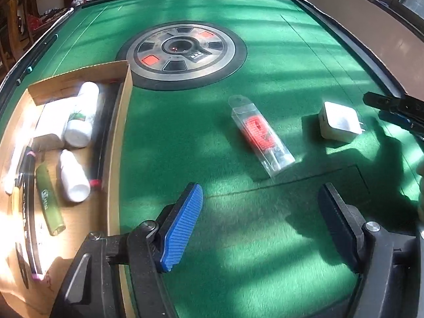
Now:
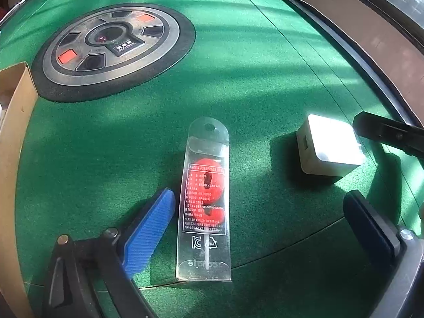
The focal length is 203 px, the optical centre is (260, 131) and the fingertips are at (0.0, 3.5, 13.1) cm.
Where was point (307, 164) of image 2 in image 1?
[324, 130]
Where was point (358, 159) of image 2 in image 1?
[358, 129]
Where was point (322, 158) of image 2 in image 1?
[333, 126]
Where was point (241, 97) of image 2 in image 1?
[282, 92]
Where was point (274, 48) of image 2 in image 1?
[303, 58]
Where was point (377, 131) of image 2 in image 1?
[373, 104]
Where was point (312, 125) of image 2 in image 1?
[327, 107]
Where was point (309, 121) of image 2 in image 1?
[325, 104]
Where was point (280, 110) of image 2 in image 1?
[308, 100]
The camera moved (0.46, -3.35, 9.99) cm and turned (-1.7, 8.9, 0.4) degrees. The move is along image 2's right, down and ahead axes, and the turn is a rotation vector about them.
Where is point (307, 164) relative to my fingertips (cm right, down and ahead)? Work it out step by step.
Same point in image 1: (324, 130)
Lens distortion: small
Corrected for the turn = (324, 130) rotated by (1.7, -8.9, -0.4) degrees = (291, 124)
Disparity in y = 124 − 164 = -40 px
Pixels from centre = 124 − 131 = -7 px
Depth = (focal length × move down − pixels from centre × move ahead) / disparity = (203 × (-3.35) − (-7) × 9.99) / (-40) = (-680.05 − (-69.93)) / (-40) = -610.12 / (-40) = 15.3 cm
Right of the camera = (x − centre x) × depth / focal length = (307 − 260) × 15.3 / 203 = 3.5 cm
Down from the camera = (y − centre y) × depth / focal length = (164 − 131) × 15.3 / 203 = 2.5 cm
From the fingertips = (right, down, depth) − fingertips = (3.5, 2.5, 15.3) − (0.0, 3.5, 13.1) = (3.5, -1.0, 2.2) cm
Would closing now pinch that exact spot? no
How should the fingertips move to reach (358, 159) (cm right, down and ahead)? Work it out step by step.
Same point in image 1: (358, 129)
Lens distortion: too large to triangulate
Depth by eye ≈ 15.3 cm
Right of the camera ≈ 8.1 cm
Down from the camera ≈ 2.3 cm
From the fingertips = (right, down, depth) − fingertips = (8.1, 2.3, 15.3) − (0.0, 3.5, 13.1) = (8.1, -1.2, 2.2) cm
Would closing now pinch that exact spot? no
